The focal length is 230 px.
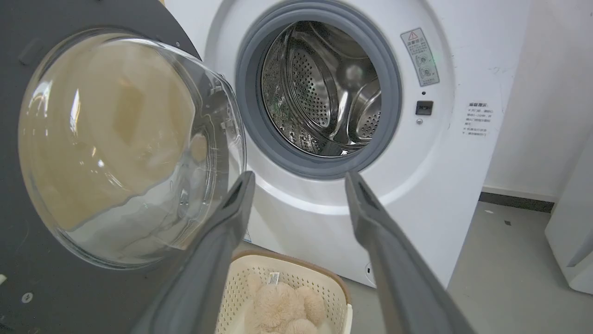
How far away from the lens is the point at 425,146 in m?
0.367

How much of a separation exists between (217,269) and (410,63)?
36.6 cm

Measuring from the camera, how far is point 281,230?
24.28 inches

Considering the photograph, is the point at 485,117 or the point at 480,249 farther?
the point at 480,249

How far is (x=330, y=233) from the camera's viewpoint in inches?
20.98

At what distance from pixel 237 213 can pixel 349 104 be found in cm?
73.9

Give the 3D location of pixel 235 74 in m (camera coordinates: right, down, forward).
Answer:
(-0.127, -0.189, 0.479)

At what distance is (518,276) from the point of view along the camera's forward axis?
562 mm

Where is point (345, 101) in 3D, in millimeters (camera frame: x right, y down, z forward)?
(170, -211, 766)

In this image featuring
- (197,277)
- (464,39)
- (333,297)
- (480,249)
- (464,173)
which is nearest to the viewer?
(197,277)

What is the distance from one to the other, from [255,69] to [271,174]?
0.782 ft

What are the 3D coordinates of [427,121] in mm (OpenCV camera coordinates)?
(205, -66, 350)

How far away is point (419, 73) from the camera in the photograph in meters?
0.326

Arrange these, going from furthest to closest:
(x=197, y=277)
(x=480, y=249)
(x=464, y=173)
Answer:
(x=480, y=249)
(x=464, y=173)
(x=197, y=277)

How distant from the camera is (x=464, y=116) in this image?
0.308m

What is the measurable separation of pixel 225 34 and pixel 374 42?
11.36 inches

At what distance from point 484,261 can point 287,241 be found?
1.813ft

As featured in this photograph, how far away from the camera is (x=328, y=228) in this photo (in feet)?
1.733

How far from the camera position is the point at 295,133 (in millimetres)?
800

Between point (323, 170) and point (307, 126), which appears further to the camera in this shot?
point (307, 126)

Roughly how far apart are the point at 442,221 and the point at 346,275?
0.294 metres

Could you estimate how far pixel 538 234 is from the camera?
2.175 ft

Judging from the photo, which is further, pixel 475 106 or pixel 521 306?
pixel 521 306
